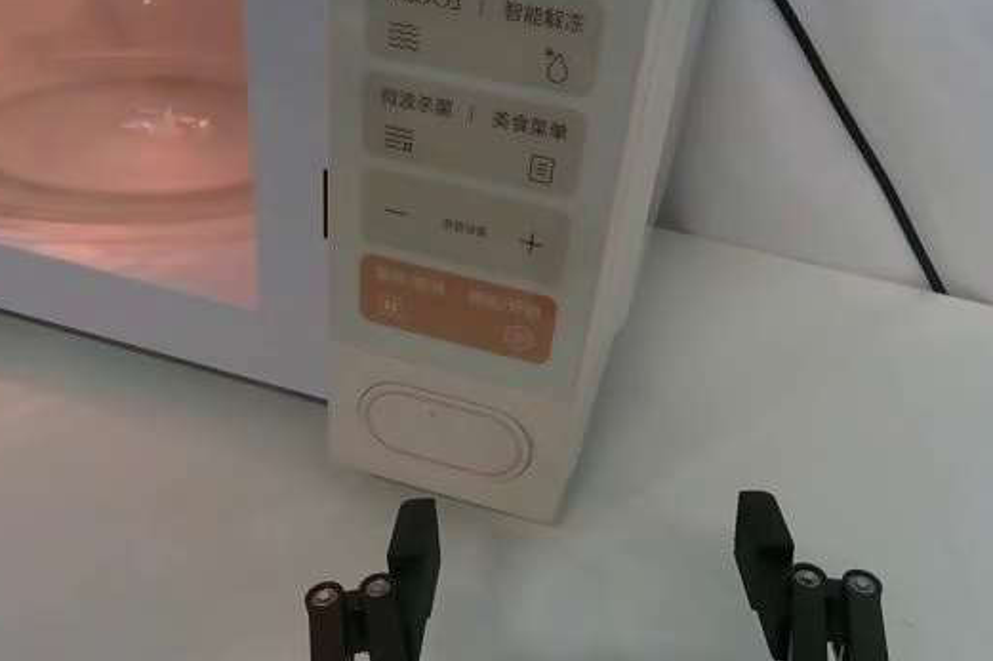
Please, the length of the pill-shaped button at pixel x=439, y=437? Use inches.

2.3 in

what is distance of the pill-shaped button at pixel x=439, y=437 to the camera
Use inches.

9.6 in

